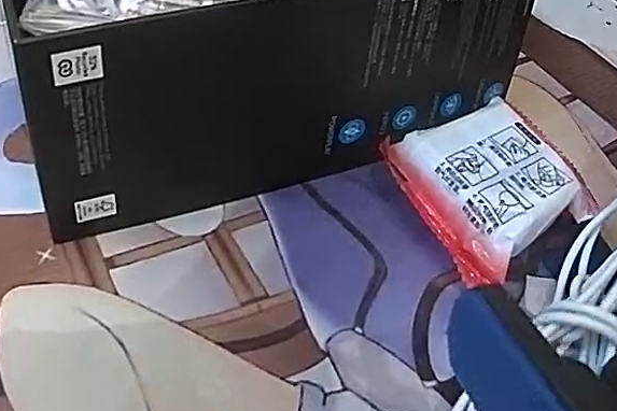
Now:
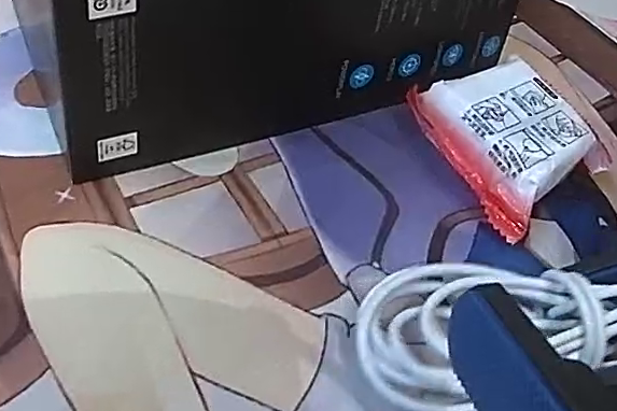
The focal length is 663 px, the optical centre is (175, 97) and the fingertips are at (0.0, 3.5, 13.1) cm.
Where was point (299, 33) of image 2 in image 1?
[282, 90]
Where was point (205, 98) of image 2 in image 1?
[184, 158]
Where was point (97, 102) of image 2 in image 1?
[71, 166]
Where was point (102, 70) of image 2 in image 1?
[74, 135]
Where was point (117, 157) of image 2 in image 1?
[96, 218]
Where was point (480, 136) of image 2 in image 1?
[454, 190]
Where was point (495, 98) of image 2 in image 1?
[472, 148]
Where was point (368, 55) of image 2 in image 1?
[357, 110]
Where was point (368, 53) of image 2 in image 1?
[357, 108]
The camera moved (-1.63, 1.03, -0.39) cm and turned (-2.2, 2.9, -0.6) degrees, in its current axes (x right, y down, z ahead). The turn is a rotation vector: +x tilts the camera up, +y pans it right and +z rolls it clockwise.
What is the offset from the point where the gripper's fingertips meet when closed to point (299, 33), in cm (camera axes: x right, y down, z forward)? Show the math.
Same point in image 1: (282, 90)
Lens distortion: small
With the camera's turn undone = (282, 90) rotated by (2.2, -2.9, 0.6) degrees = (248, 66)
Disparity in x = 248 - 299 = -51 px
Pixels from centre = 248 - 175 = 73 px
Depth = (focal length * move right - pixels from centre * move ahead) / disparity = (663 * (-1.63) - 73 * (-0.39)) / (-51) = (-1080.69 - (-28.47)) / (-51) = -1052.22 / (-51) = 20.6 cm
Right of the camera = (x - centre x) * depth / focal length = (299 - 175) * 20.6 / 663 = 3.9 cm
Down from the camera = (y - centre y) * depth / focal length = (33 - 97) * 20.6 / 663 = -2.0 cm
Offset = (right, down, depth) - fingertips = (3.9, -2.0, 20.6) - (0.0, 3.5, 13.1) = (3.9, -5.5, 7.5) cm
Between the fingers? no
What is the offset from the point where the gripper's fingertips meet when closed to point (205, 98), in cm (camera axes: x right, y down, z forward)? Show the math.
Same point in image 1: (184, 158)
Lens distortion: small
With the camera's turn undone = (184, 158) rotated by (2.2, -2.9, 0.6) degrees = (150, 132)
Disparity in x = 150 - 205 = -55 px
Pixels from centre = 150 - 175 = -25 px
Depth = (focal length * move right - pixels from centre * move ahead) / disparity = (663 * (-1.63) - (-25) * (-0.39)) / (-55) = (-1080.69 - 9.75) / (-55) = -1090.44 / (-55) = 19.8 cm
Right of the camera = (x - centre x) * depth / focal length = (205 - 175) * 19.8 / 663 = 0.9 cm
Down from the camera = (y - centre y) * depth / focal length = (98 - 97) * 19.8 / 663 = 0.0 cm
Offset = (right, down, depth) - fingertips = (0.9, 0.0, 19.8) - (0.0, 3.5, 13.1) = (0.9, -3.5, 6.7) cm
Between the fingers? no
